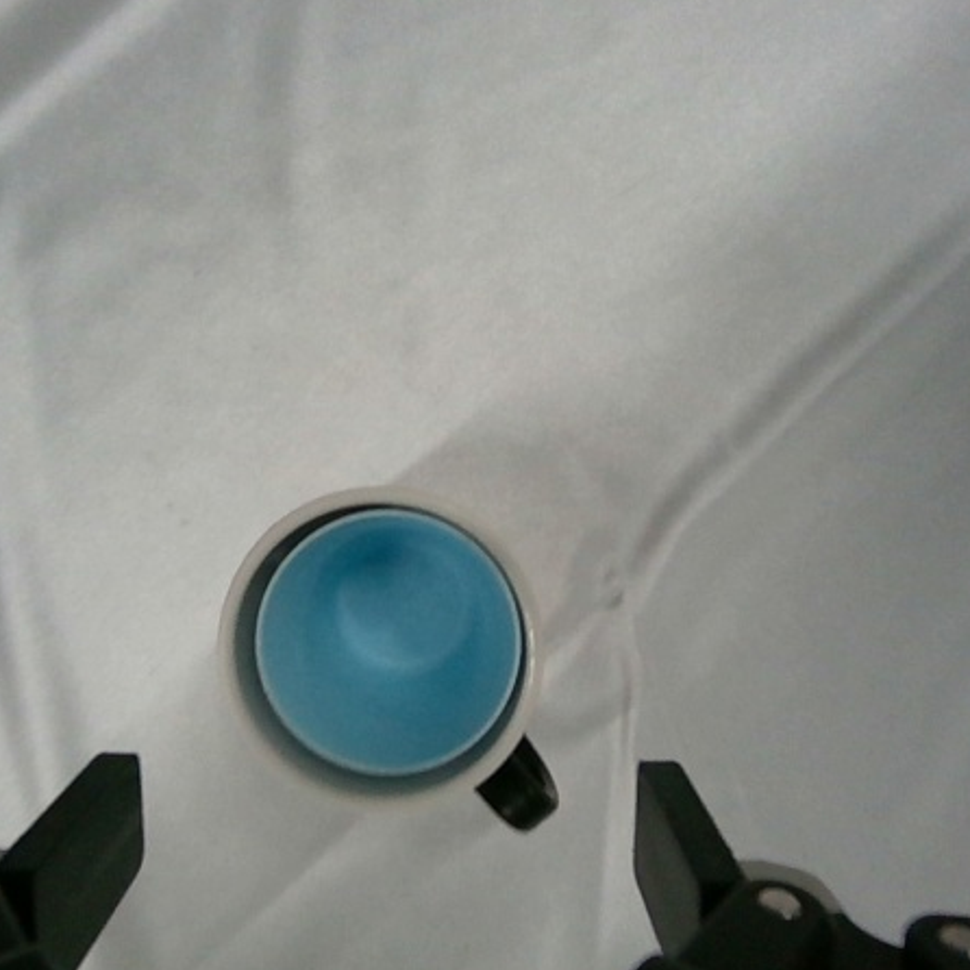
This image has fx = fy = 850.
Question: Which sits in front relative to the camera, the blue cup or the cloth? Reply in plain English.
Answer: The nearer one is the blue cup.

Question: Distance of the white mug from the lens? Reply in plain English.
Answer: I'd estimate 24.5 centimeters.

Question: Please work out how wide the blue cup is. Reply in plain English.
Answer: 7.5 centimeters

